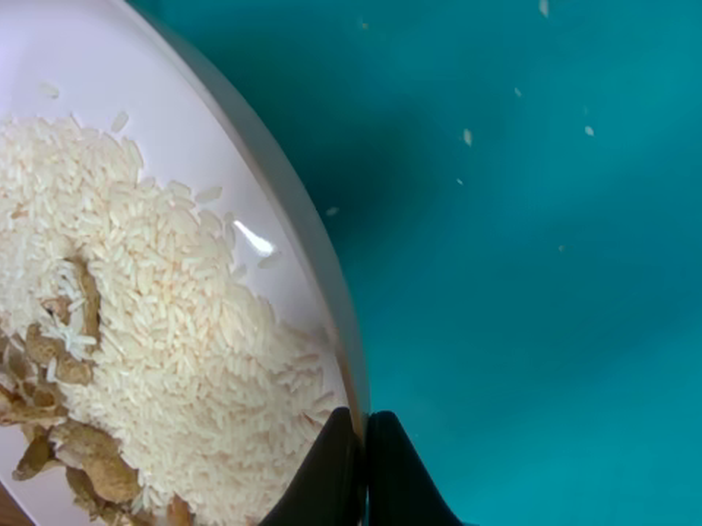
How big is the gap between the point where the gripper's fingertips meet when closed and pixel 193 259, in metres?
0.047

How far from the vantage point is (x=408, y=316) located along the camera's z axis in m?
0.227

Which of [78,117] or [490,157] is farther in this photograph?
[490,157]

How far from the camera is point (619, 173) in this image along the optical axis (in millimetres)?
187

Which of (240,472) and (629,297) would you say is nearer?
(240,472)

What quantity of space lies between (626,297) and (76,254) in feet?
0.663

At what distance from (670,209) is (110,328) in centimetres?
20.1

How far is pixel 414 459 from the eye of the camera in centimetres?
7.1

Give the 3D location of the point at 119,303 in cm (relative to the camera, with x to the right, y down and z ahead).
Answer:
(-4.8, 0.8, 9.9)

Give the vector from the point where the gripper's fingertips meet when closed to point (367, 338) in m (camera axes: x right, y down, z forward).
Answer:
(0.007, 0.003, 0.140)

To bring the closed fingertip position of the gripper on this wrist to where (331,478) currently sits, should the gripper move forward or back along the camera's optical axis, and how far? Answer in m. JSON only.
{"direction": "back", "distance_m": 0.030}

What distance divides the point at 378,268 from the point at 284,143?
7.2cm

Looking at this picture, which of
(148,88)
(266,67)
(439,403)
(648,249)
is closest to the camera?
(148,88)

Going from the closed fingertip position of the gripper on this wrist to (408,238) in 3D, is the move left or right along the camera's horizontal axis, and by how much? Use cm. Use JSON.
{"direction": "right", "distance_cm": 2.5}

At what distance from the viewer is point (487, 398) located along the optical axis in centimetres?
22.8

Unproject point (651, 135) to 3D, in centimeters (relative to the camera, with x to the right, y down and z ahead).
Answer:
(11.7, -5.0, 18.0)

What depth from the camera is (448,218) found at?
20.9cm

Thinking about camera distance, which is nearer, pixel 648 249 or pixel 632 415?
pixel 648 249

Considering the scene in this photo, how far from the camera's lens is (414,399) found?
238 mm

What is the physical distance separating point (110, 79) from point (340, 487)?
80 mm

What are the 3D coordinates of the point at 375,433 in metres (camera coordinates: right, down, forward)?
(0.004, 0.029, 0.081)

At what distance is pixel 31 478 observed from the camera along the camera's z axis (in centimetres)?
12.1

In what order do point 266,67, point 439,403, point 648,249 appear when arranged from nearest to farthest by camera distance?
1. point 648,249
2. point 266,67
3. point 439,403

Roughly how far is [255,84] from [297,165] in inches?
1.61

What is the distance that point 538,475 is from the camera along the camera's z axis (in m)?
0.233

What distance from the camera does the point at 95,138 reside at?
9.3cm

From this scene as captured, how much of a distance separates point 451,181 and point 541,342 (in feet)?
0.277
